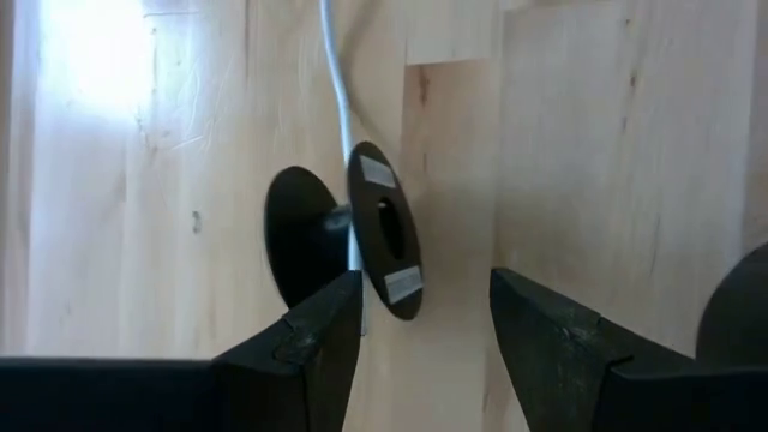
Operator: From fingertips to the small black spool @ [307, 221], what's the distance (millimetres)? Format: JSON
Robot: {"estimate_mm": 53}
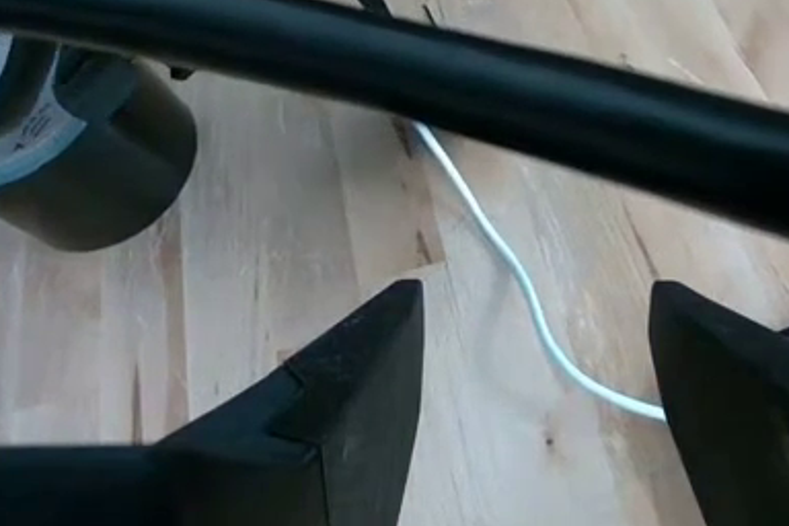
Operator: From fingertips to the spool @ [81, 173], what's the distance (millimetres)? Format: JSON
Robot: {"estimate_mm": 270}
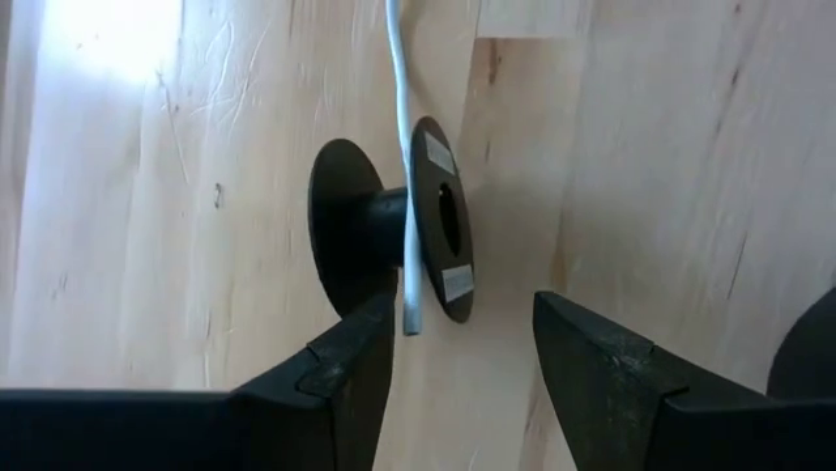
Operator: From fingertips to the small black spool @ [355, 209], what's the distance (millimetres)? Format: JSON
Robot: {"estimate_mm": 51}
